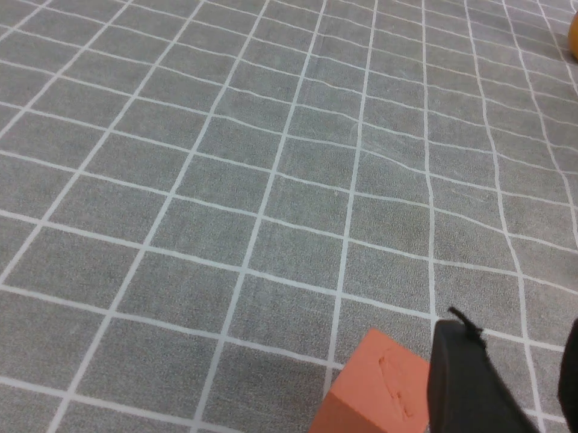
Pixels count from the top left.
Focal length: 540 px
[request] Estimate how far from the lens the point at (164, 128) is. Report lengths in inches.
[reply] 13 inches.
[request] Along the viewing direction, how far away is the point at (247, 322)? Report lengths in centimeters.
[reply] 24 centimeters.
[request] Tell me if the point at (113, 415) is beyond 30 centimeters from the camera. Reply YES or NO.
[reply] NO.
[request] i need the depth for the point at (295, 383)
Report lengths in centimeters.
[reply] 22 centimeters.
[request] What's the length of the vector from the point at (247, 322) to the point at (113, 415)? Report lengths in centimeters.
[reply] 7 centimeters.
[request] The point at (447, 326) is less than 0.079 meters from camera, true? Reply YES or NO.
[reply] NO.
